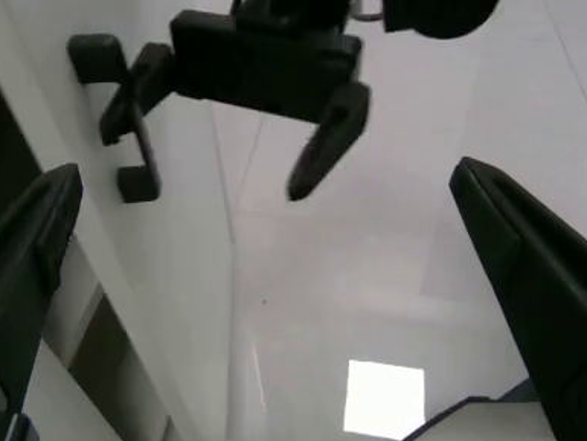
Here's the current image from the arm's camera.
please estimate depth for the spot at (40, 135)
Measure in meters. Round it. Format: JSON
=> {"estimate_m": 0.20}
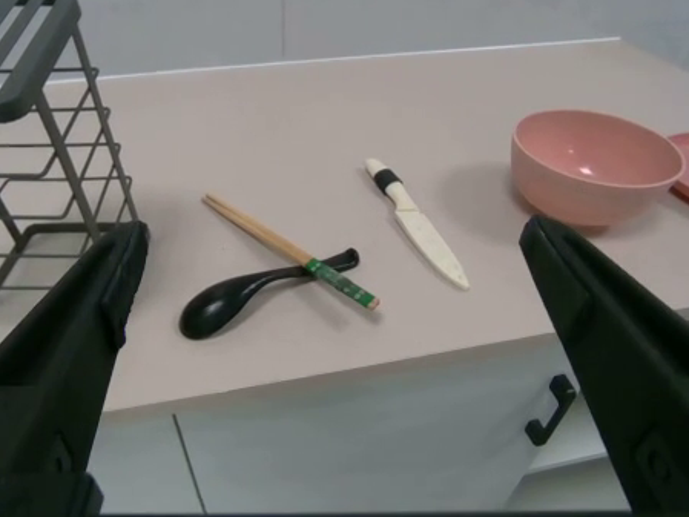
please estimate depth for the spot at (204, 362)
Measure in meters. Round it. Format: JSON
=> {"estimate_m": 0.36}
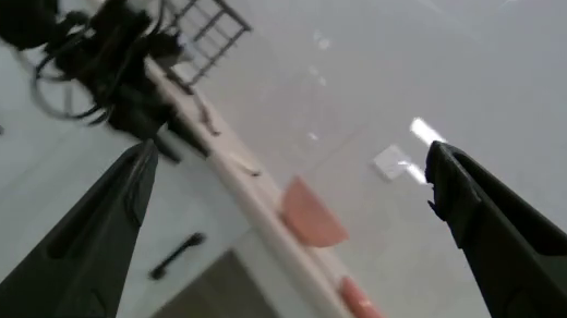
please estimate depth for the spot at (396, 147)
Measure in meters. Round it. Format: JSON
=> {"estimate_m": 1.06}
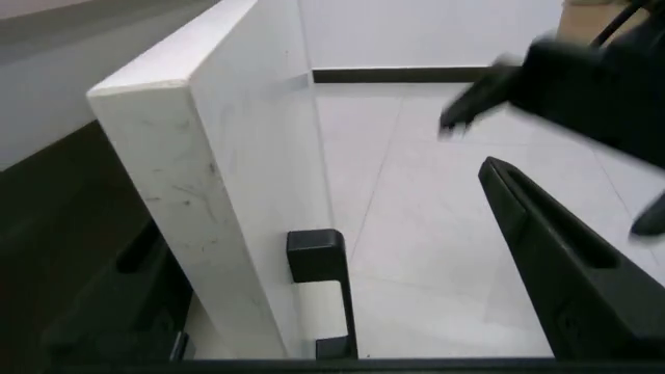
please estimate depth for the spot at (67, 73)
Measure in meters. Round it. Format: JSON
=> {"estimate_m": 0.20}
